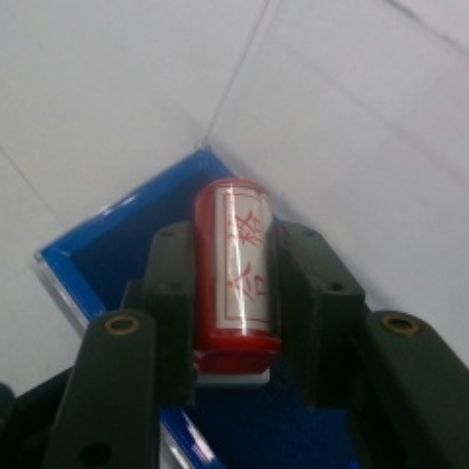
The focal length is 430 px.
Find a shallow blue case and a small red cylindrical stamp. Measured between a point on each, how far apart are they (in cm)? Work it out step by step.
Shallow blue case: pixel (262, 432), depth: about 13.8 cm
Small red cylindrical stamp: pixel (235, 325), depth: about 9.1 cm
Offset in the image plane: about 4.7 cm
Depth offset = 13.8 - 9.1 = 4.7 cm
Straight-line distance = sqrt(offset in the image plane^2 + depth offset^2) = sqrt(4.7^2 + 4.7^2) = 6.6 cm
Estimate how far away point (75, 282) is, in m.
0.16
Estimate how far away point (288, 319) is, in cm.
8.9
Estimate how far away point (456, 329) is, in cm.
17.3
